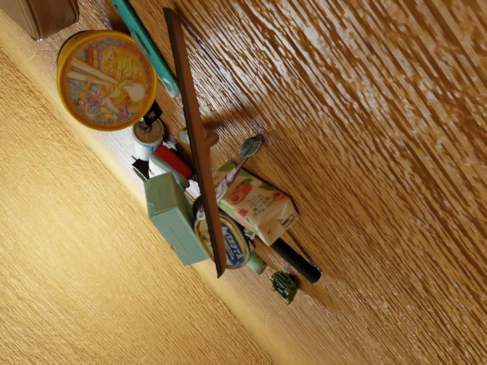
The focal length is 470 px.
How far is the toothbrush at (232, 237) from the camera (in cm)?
96.5
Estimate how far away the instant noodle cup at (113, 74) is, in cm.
58.8
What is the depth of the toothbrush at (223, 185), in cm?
52.4
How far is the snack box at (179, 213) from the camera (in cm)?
77.3
